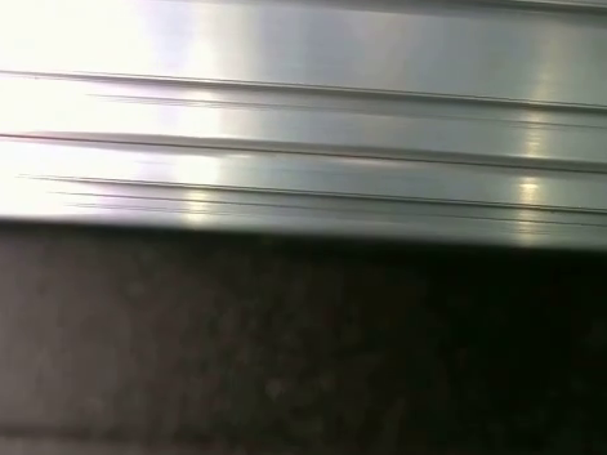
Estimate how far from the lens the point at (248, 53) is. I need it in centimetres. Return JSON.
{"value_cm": 19.9}
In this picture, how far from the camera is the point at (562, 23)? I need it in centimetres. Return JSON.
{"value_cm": 18.9}
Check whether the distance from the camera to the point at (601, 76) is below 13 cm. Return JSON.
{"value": false}
